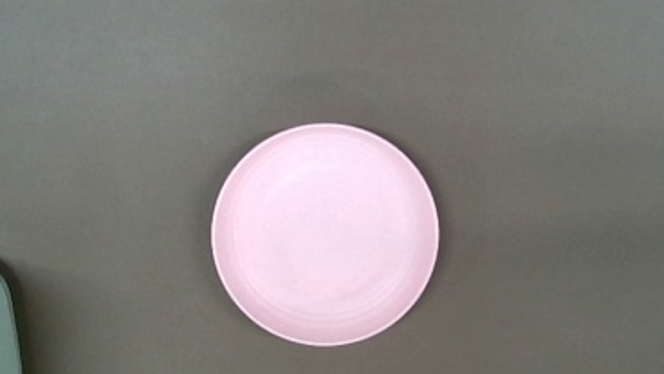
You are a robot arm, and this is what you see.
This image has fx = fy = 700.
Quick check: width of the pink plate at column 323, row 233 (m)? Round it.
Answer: 0.20 meters
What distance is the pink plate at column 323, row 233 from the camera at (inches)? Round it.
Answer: 25 inches
